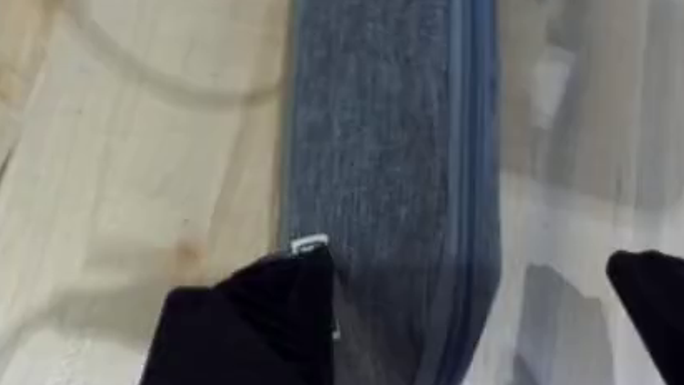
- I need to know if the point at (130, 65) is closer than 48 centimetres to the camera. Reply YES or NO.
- YES
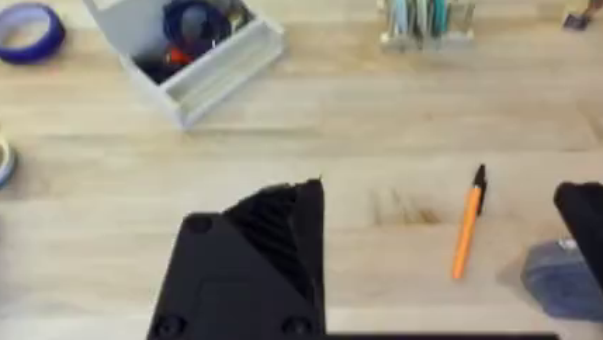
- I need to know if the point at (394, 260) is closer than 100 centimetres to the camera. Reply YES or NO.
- YES
